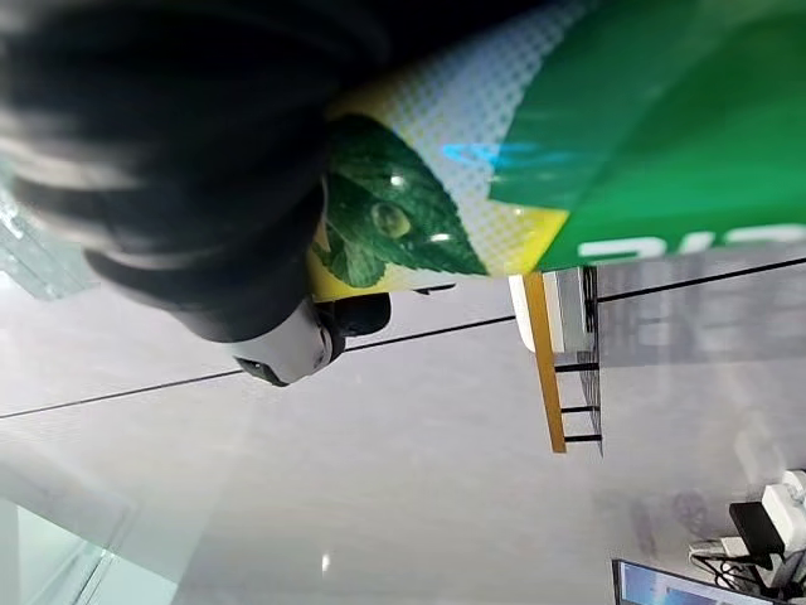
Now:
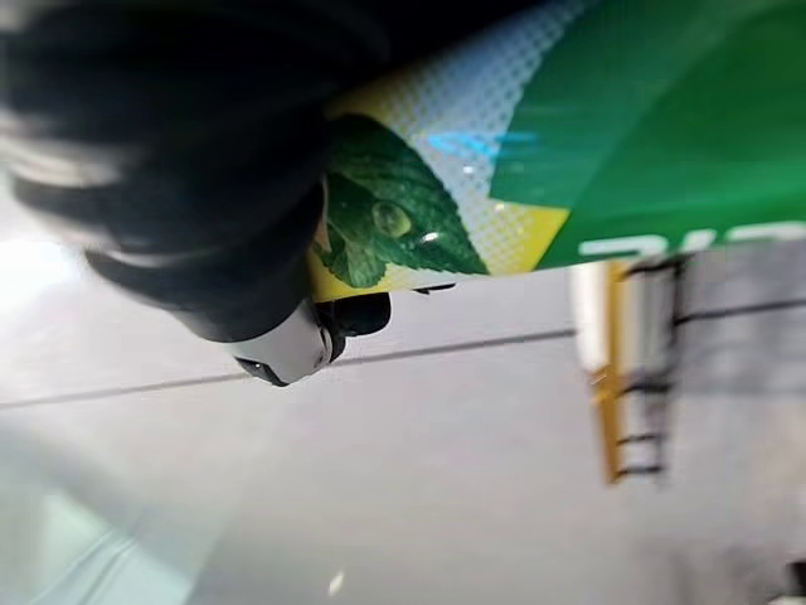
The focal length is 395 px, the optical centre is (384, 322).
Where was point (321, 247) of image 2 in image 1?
on the gripper
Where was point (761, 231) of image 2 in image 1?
on the gripper
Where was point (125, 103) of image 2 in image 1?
on the gripper
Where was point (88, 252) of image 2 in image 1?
on the gripper
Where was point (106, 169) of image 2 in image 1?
on the gripper
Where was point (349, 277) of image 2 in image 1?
on the gripper
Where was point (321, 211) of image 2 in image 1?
on the gripper
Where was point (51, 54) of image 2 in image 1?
on the gripper
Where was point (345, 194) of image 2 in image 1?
on the gripper
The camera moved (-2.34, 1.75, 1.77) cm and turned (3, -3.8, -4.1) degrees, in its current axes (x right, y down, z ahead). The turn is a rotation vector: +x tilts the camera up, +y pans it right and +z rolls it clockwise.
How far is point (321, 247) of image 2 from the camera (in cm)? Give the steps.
In image 1: it moves with the camera, so can't triangulate
Estimated depth: about 8.4 cm
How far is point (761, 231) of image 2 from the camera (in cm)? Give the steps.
In image 1: it moves with the camera, so can't triangulate
Estimated depth: about 6.2 cm
